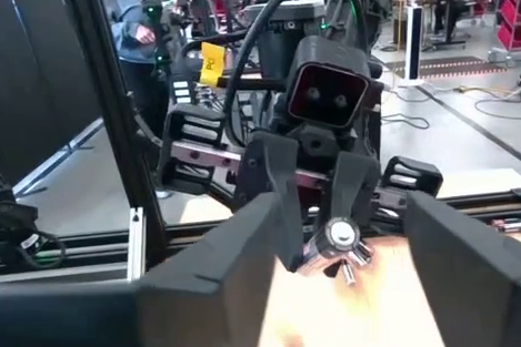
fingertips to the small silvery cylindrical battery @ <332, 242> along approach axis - 0.02 m.
